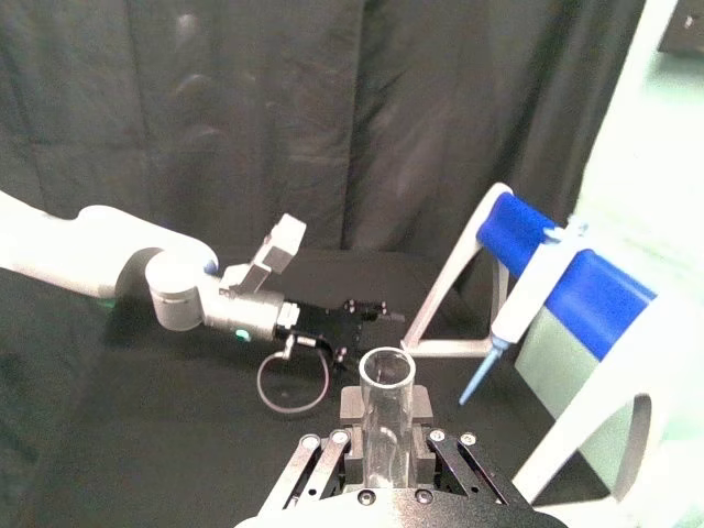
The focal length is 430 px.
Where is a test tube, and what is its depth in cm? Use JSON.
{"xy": [387, 369], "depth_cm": 16.6}
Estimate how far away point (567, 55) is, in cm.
78.9
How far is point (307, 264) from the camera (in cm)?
87.4
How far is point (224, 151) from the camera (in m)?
0.815
